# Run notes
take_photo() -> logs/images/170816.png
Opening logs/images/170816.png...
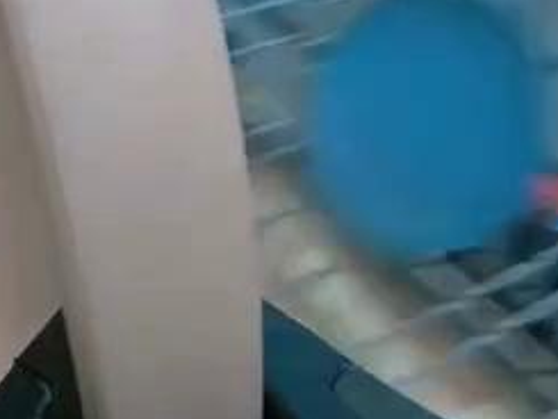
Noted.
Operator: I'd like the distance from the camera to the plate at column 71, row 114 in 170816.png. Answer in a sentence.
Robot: That's 5.7 cm.
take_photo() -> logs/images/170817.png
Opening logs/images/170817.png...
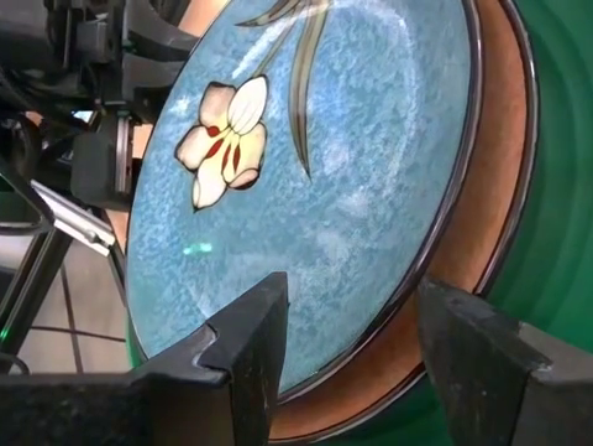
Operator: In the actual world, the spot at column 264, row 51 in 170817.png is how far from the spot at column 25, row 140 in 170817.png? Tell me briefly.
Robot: 18.4 cm or so.
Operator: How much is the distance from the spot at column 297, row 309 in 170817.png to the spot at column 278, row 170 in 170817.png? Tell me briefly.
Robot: About 6.4 cm apart.
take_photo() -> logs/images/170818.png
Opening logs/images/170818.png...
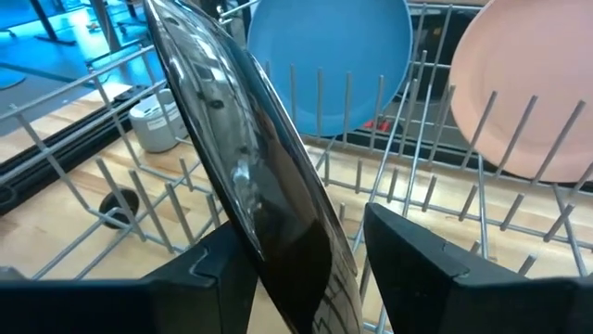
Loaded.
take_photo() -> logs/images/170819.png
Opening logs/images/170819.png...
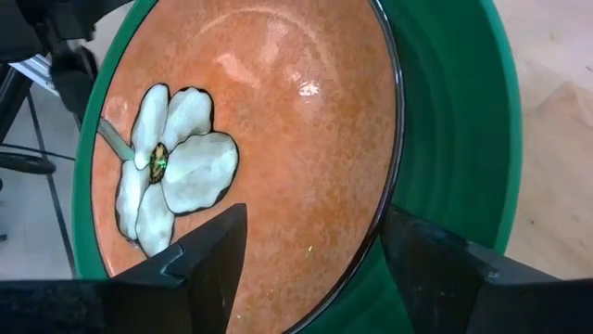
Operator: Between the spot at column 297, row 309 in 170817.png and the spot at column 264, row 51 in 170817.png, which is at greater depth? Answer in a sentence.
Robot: The spot at column 264, row 51 in 170817.png lies farther out.
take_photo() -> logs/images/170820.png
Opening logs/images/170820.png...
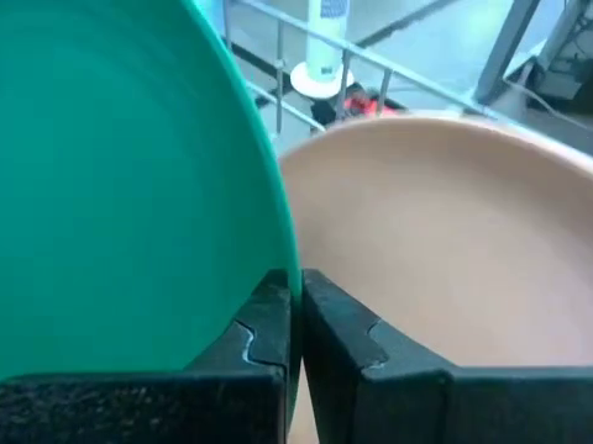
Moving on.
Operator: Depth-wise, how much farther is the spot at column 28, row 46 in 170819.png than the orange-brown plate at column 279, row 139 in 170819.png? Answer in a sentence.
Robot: Depth difference is 5.4 cm.
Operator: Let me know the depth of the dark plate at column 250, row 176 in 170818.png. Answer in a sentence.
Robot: The camera is 7.7 cm from the dark plate at column 250, row 176 in 170818.png.
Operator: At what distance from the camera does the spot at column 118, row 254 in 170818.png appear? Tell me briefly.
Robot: 30.9 cm.
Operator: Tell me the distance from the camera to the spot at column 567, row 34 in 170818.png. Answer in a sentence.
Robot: It's 27.5 cm away.
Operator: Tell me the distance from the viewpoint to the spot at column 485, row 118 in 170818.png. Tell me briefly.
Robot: 29.8 cm, roughly.
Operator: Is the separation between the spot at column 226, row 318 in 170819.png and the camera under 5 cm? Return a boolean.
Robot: false
